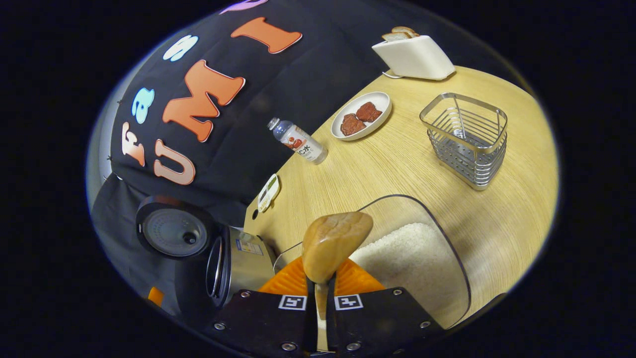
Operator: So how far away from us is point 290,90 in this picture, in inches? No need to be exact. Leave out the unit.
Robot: 20
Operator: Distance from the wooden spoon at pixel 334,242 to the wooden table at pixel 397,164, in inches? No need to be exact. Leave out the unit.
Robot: 9
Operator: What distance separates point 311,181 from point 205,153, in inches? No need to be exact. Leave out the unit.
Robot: 22
